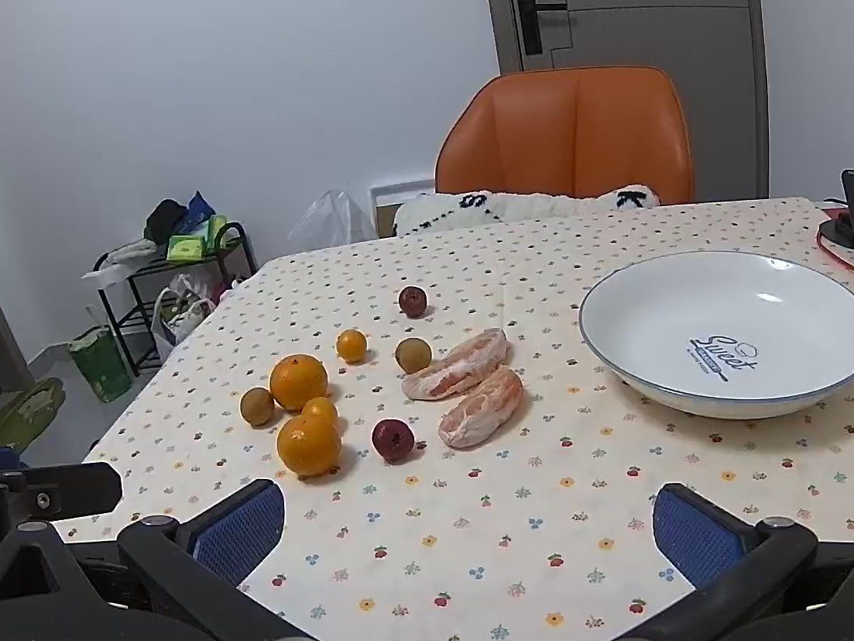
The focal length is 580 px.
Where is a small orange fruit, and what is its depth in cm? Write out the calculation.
Location: (300, 376)
Edge pixels: (273, 397), (322, 364)
Span in the image = sqrt((322 - 273)^2 + (397 - 364)^2) = 59 px
Physical span: about 4.2 cm
Depth = focal length * physical span / span in the image = 580 * 4.2 / 59 = 41.3 cm
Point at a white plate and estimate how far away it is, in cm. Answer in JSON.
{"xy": [713, 334], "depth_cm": 38.9}
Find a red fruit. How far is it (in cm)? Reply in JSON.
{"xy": [391, 435], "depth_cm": 33.1}
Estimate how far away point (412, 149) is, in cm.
181.6
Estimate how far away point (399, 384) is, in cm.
41.3
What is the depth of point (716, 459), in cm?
29.2
